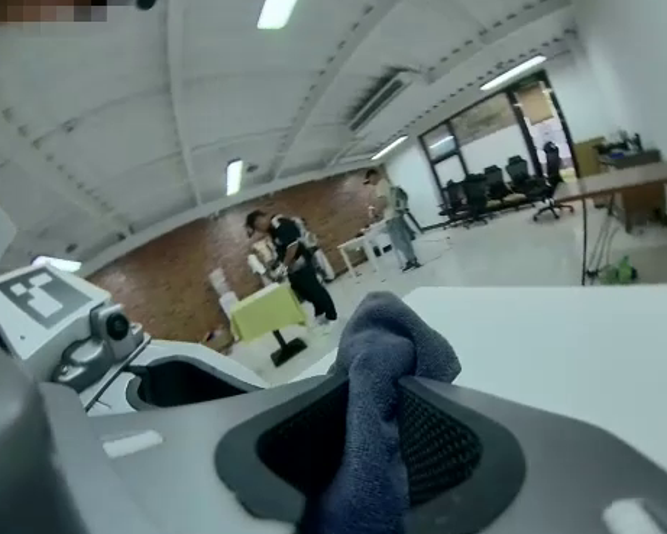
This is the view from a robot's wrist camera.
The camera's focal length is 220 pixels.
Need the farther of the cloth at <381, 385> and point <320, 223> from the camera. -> point <320, 223>
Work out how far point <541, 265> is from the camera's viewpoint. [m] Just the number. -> 1.468
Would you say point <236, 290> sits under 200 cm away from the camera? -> no
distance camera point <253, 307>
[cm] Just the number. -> 203.0
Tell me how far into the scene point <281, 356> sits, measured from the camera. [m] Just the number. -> 2.291
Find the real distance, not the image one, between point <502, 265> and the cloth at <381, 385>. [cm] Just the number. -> 249.4
